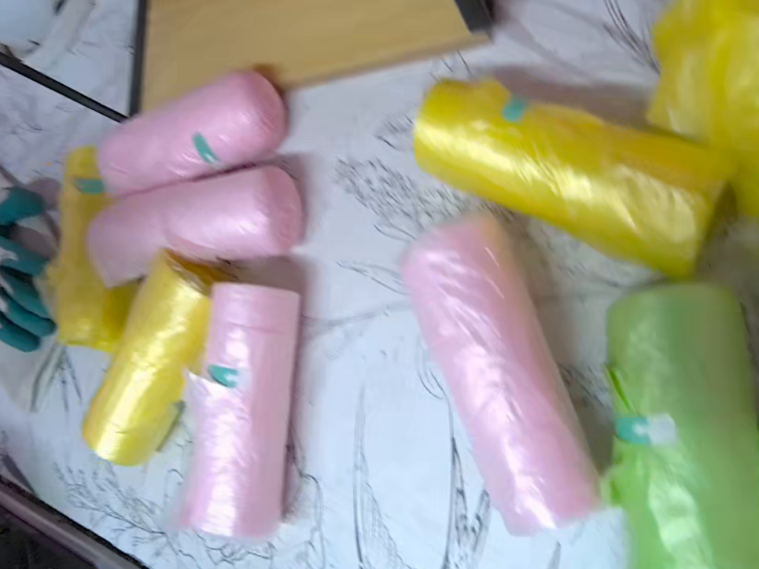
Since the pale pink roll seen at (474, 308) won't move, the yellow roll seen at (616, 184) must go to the left in the image to meet it.
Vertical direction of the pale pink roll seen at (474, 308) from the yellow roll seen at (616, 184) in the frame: down
